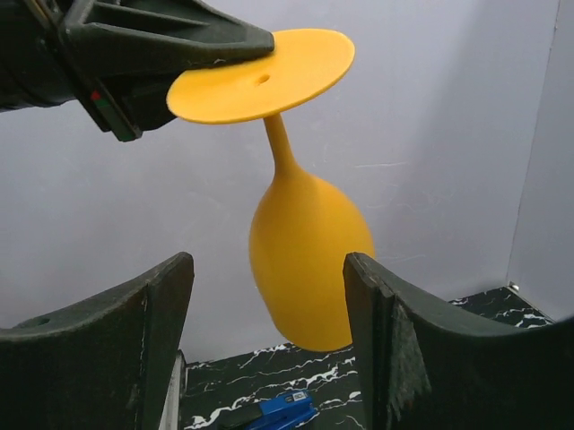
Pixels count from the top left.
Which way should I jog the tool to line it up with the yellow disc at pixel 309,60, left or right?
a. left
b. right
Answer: b
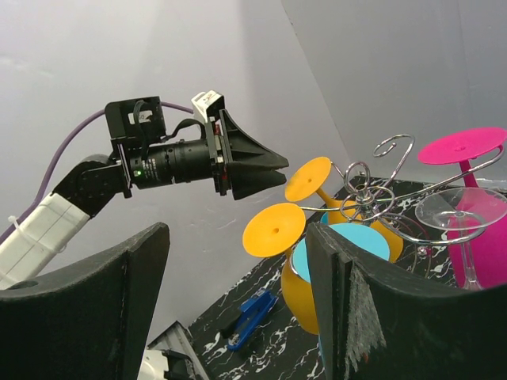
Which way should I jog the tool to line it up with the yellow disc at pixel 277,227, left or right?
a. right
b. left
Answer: a
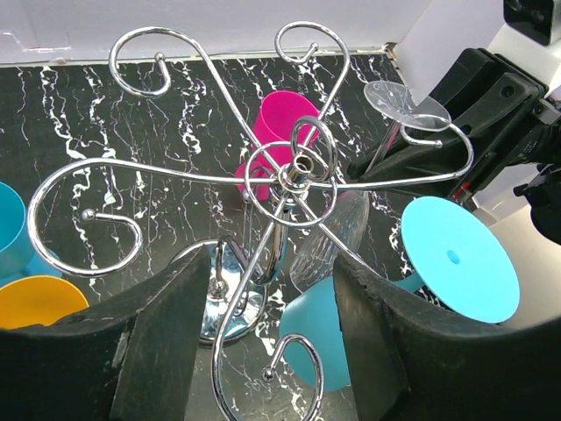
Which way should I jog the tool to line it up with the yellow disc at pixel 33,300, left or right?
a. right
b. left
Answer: b
